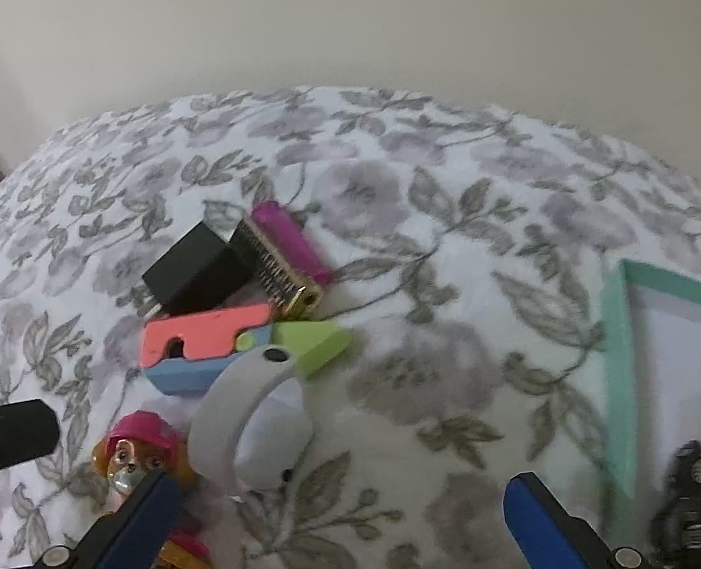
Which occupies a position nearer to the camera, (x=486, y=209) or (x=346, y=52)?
(x=486, y=209)

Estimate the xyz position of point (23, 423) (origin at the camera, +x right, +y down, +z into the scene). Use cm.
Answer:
(-9.9, 3.6, 8.2)

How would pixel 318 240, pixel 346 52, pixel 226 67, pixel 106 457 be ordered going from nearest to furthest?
pixel 106 457, pixel 318 240, pixel 346 52, pixel 226 67

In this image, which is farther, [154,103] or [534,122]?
[154,103]

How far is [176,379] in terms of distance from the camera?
17.0 cm

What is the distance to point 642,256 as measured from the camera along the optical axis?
0.208 metres

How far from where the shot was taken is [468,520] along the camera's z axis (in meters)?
0.130

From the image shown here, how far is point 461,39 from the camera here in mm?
327

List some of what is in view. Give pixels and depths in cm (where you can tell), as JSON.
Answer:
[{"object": "white ring-shaped band", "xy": [236, 418]}, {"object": "teal-rimmed white tray", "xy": [618, 368], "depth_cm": 14.4}, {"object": "toy dog", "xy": [140, 451], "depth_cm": 13.4}, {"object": "adapter", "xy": [196, 275], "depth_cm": 19.8}, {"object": "case", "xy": [286, 256], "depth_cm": 21.1}, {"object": "foam block", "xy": [217, 349], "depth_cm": 17.4}]

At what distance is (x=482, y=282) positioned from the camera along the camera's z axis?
20.5 centimetres

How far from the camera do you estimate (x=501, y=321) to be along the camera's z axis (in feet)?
0.619

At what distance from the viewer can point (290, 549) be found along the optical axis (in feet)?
0.425

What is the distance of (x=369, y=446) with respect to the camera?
156 mm

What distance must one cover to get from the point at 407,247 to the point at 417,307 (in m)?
0.044

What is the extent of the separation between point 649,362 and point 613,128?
275 mm

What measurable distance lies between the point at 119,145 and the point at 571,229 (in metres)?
0.491

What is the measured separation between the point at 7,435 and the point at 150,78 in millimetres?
590

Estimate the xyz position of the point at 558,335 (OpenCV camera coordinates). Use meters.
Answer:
(0.107, 0.022, 0.180)
